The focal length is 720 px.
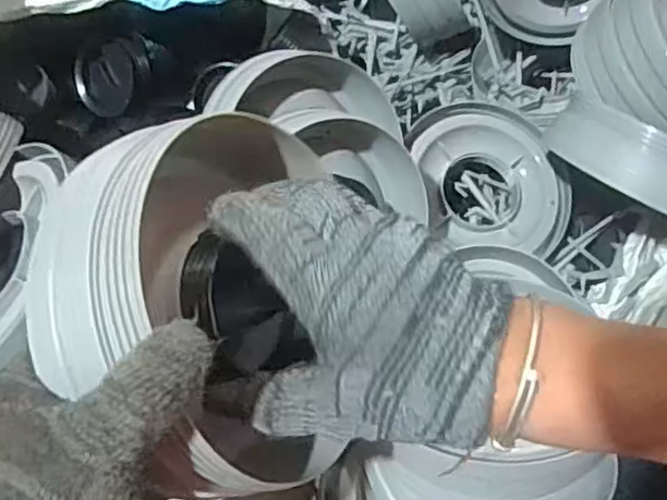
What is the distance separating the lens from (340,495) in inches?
17.28

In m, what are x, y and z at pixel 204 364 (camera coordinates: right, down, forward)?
(-0.042, 0.037, 0.240)

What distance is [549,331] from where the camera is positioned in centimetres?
27.2

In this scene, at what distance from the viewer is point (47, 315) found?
260mm

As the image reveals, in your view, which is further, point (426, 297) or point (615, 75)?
point (615, 75)

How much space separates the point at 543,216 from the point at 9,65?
1.546 feet

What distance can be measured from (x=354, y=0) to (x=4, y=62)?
35.7 centimetres

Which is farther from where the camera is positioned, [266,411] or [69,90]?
[69,90]

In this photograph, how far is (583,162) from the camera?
1.846 ft

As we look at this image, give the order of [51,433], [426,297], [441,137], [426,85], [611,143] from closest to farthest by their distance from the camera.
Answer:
[51,433] → [426,297] → [611,143] → [441,137] → [426,85]

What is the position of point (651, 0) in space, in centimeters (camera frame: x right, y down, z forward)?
(24.2, -19.0, 53.5)

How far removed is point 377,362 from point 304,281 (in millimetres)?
38

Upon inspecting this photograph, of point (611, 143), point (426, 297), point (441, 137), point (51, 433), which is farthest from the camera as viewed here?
point (441, 137)

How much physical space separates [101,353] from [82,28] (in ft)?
1.580

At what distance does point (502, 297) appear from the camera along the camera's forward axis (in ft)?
0.904

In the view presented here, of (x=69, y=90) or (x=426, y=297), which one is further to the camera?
(x=69, y=90)

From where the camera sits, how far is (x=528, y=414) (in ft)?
0.870

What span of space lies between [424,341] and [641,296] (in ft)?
1.318

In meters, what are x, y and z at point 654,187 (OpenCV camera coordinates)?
(0.238, -0.046, 0.519)

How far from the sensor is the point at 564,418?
0.264 meters

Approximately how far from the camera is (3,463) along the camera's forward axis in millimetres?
240

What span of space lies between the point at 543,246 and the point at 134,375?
1.565ft

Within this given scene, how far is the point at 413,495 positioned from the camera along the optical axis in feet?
1.427
